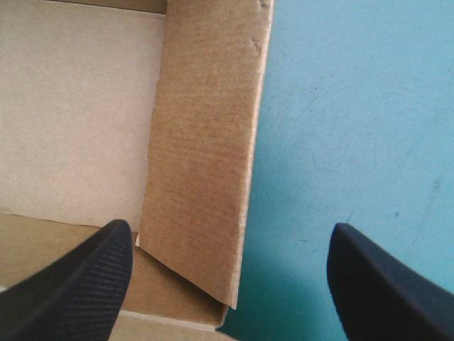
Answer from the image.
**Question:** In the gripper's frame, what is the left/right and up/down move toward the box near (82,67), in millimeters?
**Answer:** Go 115 mm to the left and 39 mm up.

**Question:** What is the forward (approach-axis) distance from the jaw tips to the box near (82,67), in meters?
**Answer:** Roughly 0.180 m ahead of the tips.

